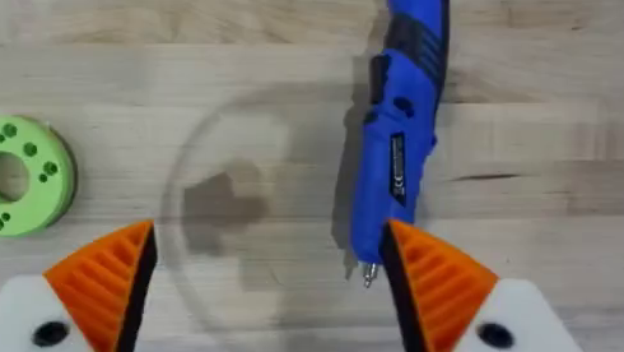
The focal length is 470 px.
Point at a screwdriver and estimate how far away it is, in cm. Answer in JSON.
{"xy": [406, 69], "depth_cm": 32.6}
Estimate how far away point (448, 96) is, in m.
0.366
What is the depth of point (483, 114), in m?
0.369
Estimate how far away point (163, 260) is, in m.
0.371
